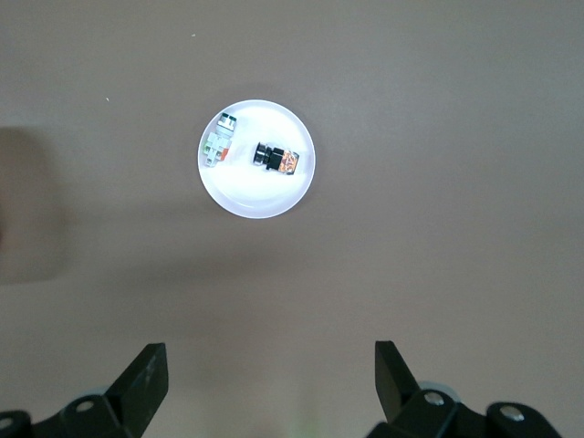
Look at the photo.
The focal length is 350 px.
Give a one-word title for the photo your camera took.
Miniatures

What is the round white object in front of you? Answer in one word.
Plate

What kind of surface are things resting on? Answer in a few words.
A plain, smooth greyish surface

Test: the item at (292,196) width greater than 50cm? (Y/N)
N

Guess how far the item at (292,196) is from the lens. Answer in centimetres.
approx. 57.8cm

